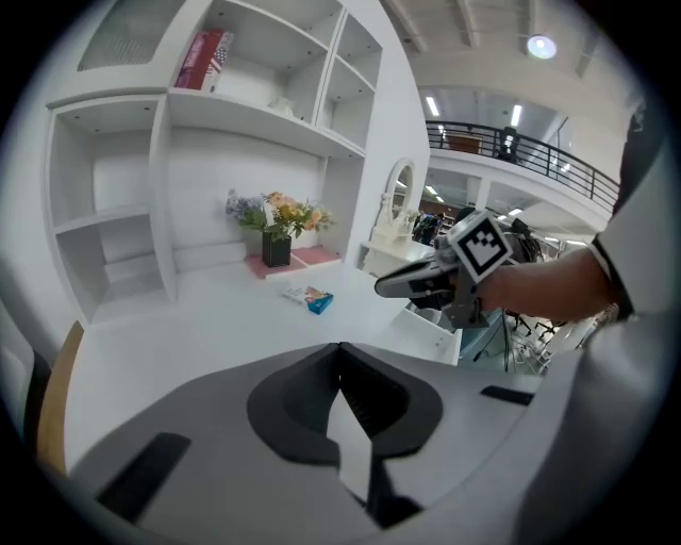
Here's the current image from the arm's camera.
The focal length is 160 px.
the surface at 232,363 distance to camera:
24.2cm
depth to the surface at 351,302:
51.0cm
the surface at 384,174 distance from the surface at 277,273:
117.9cm
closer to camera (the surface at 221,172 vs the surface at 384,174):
the surface at 221,172
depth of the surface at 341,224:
77.9cm
